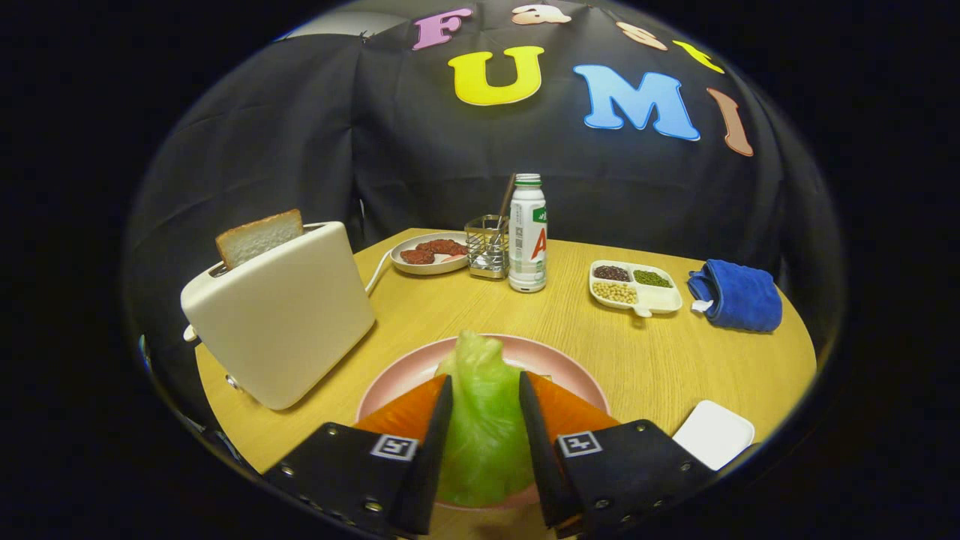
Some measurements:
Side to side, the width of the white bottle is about 5 cm.
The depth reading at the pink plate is 24 cm.
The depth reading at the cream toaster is 17 cm.
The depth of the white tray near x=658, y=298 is 31 cm.
